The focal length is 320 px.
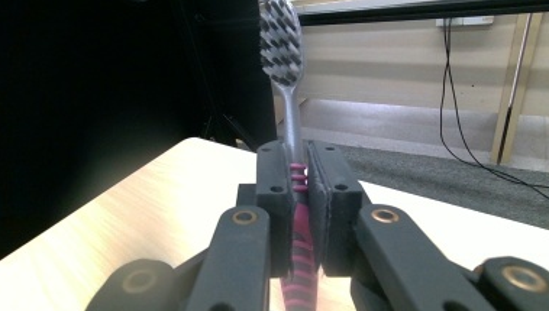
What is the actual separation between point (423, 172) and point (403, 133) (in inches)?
11.94

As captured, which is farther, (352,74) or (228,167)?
(352,74)

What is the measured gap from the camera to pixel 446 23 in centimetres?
114.5

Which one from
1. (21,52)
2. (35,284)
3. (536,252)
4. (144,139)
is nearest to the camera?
(536,252)

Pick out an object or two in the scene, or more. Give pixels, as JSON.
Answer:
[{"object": "toothbrush", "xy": [283, 41]}]

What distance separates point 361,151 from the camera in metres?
1.696

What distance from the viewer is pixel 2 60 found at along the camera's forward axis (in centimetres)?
97.8

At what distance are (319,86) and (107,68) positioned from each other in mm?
994

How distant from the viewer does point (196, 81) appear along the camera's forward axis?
1.576 m

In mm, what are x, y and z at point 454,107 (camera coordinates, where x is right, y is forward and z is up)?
(747, 1317, 200)

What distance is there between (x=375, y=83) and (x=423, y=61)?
0.752 ft

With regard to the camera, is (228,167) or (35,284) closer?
(35,284)

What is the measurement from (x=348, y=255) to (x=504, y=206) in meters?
1.418

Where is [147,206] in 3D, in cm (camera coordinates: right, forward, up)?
(-20.0, 49.1, -7.9)

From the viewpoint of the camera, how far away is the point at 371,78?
1454 mm

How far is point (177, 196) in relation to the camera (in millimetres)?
496

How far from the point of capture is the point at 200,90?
5.224ft

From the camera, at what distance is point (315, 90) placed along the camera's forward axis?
1682mm
